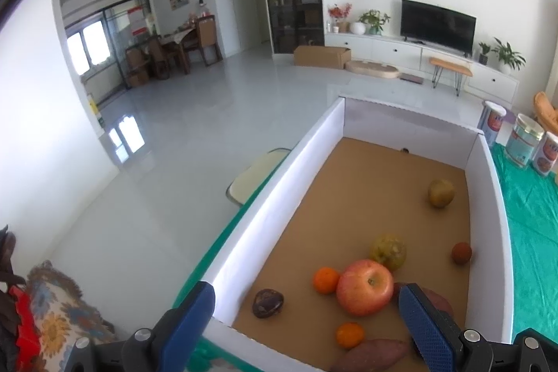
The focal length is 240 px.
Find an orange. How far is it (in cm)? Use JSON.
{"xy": [325, 280], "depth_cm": 28.1}
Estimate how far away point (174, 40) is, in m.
2.57
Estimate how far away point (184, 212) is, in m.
1.16
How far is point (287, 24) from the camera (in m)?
2.45
